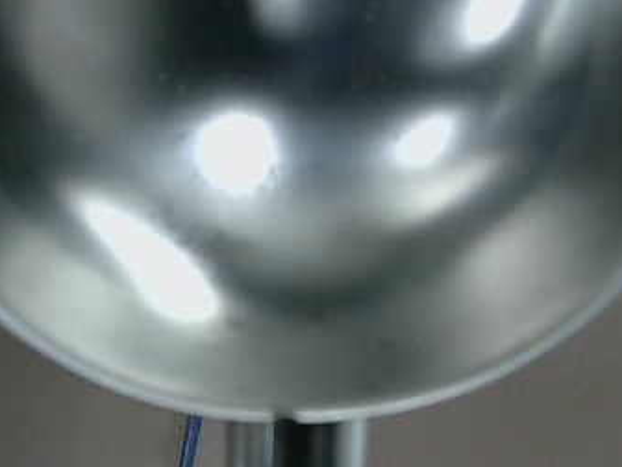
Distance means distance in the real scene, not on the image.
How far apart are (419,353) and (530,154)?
0.126ft

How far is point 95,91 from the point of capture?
0.129 m

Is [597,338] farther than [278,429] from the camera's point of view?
Yes

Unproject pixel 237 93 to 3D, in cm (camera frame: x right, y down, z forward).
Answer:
(-1.2, -2.3, 13.8)

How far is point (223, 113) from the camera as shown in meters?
0.137

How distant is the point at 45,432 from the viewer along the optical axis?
1.197 feet

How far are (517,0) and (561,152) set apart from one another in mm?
26

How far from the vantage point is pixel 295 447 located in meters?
0.105

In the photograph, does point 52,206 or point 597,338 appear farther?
point 597,338

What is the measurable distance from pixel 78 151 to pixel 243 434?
0.162 ft

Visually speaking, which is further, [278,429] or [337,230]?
[337,230]

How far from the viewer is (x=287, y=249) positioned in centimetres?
12.9

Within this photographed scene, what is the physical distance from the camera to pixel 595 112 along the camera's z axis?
0.135 metres

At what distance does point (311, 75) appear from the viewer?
0.140 metres

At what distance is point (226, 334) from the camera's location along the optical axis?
0.381 ft

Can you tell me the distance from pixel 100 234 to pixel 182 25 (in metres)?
0.038

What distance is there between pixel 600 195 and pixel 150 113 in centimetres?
6.8

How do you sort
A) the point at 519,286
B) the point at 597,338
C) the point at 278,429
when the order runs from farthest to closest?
the point at 597,338, the point at 519,286, the point at 278,429

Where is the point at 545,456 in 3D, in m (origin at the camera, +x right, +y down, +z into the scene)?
(0.112, 0.107, 0.430)

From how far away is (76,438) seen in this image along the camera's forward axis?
36.9 cm

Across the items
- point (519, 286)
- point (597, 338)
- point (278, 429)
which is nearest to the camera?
point (278, 429)

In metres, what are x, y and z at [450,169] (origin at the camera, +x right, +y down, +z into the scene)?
(0.021, -0.010, 0.137)
